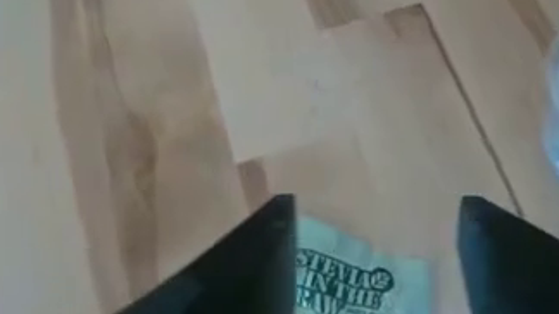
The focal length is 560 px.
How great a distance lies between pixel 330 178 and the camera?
0.636ft

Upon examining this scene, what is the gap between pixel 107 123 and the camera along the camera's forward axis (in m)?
0.212

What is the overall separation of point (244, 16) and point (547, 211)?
0.135 m

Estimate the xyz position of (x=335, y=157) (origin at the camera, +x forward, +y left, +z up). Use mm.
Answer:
(196, -20, 0)

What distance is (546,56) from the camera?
202 millimetres

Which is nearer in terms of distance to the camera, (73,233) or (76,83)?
(73,233)

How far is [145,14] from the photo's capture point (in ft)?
0.752

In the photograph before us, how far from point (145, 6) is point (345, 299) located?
5.55 inches

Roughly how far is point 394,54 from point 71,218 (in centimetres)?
13.0

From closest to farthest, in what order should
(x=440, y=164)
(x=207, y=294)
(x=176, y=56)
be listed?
1. (x=207, y=294)
2. (x=440, y=164)
3. (x=176, y=56)

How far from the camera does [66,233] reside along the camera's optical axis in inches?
7.78

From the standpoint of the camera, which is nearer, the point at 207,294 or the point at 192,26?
the point at 207,294

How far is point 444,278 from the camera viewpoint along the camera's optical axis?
177 mm

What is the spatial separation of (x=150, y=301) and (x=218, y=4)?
178mm

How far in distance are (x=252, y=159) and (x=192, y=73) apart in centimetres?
4.4

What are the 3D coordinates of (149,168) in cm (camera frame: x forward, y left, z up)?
(20.3, 4.6, -0.4)

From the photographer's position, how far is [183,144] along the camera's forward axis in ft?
0.674

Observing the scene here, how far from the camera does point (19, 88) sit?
0.222 metres

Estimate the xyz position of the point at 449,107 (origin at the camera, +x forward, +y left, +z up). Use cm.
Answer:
(19.8, -6.2, 1.8)

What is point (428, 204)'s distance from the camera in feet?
0.611

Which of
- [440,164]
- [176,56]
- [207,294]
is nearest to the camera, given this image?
[207,294]

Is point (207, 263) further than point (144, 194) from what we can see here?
No

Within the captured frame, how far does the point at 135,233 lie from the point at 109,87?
0.060 metres
